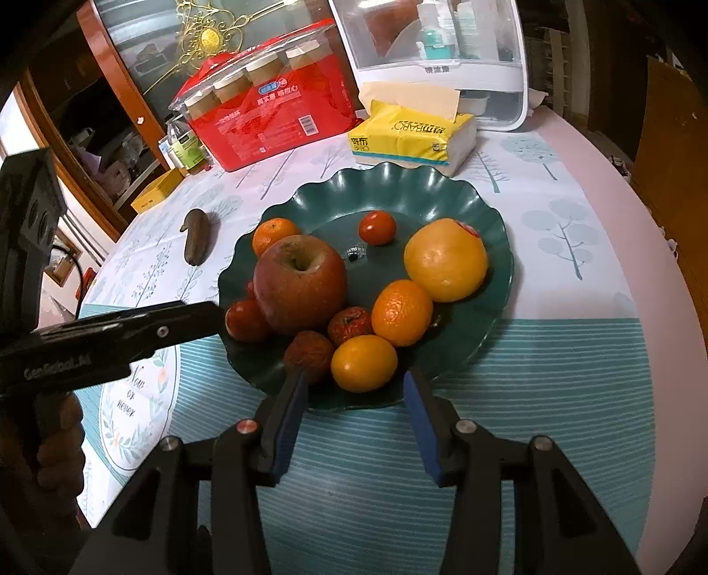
Prompt: More than 0.07 m wide: is that true of the small orange at pixel x=402, y=312?
Response: no

Prompt: How much is the width of the big red apple at pixel x=298, y=276 (m)? Answer in a sentence.
Response: The width of the big red apple at pixel x=298, y=276 is 0.058 m.

Prompt: How far from the camera would you say the big red apple at pixel x=298, y=276 is (m)? Answer in a sentence.
Response: The big red apple at pixel x=298, y=276 appears at a camera distance of 0.154 m.

Prompt: Estimate how far from the lens the small orange at pixel x=402, y=312 is. Use m. Answer in a sentence.
Response: The distance between the lens and the small orange at pixel x=402, y=312 is 0.144 m.

Prompt: Let me check the distance from the small orange at pixel x=402, y=312 to the yellow box at pixel x=163, y=186. Use m. Answer in a sentence.
Response: Going straight from the small orange at pixel x=402, y=312 to the yellow box at pixel x=163, y=186 covers 0.745 m.

